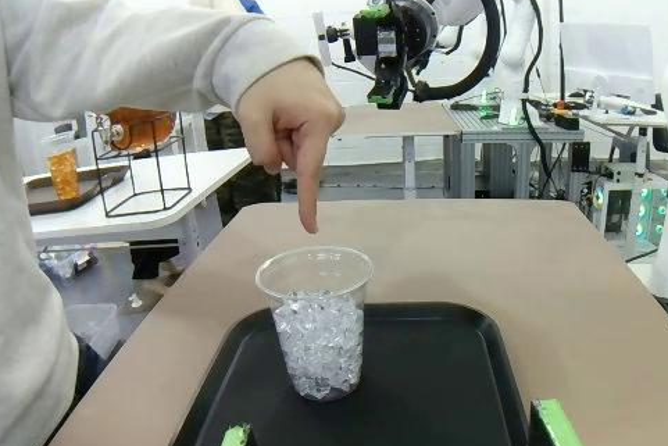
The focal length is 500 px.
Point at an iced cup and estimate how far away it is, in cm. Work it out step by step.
Pixel: (322, 352)
Edge pixels: (313, 248), (313, 399)
Apparent span = 399 − 248 = 151 px
Physical span ≈ 12.7 cm
Distance = focal length × physical span / apparent span = 500 × 12.7 / 151 = 42.1 cm
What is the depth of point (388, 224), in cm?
77.0
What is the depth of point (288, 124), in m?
0.371
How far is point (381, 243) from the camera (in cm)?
70.4
